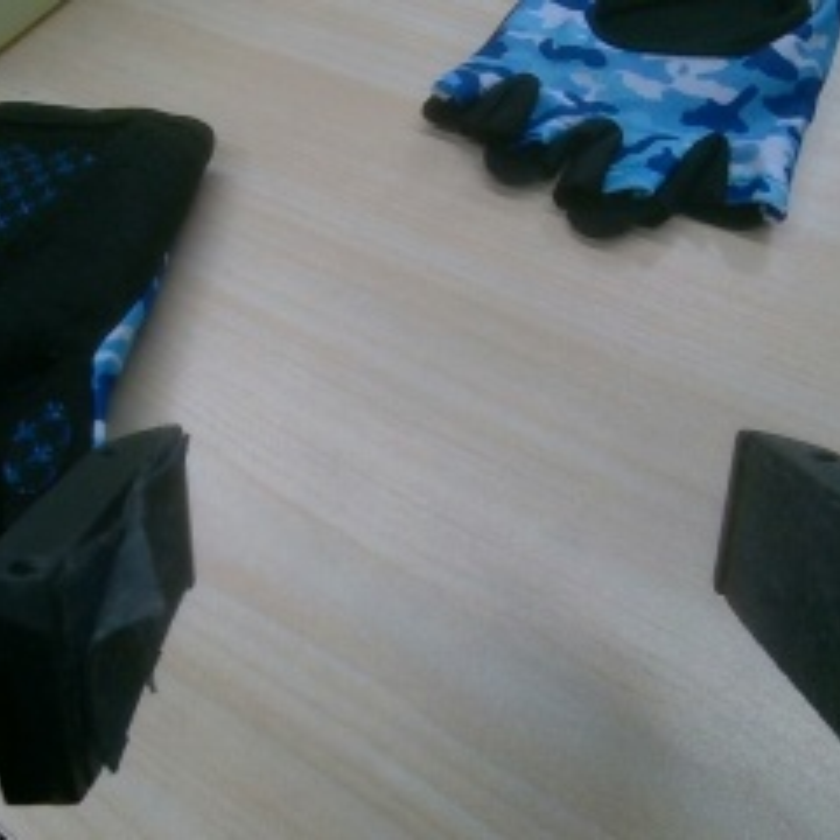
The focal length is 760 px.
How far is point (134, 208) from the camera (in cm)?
17.3
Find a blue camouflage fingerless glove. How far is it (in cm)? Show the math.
Position in the image: (663, 106)
Endpoints: (428, 119), (810, 119)
Apparent size = 810 − 428 = 382 px
Physical size ≈ 9.2 cm
Distance from the camera = focal length × physical size ÷ apparent size = 760 × 9.2 ÷ 382 = 18.3 cm
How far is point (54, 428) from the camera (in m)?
0.141
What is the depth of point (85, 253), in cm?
16.3
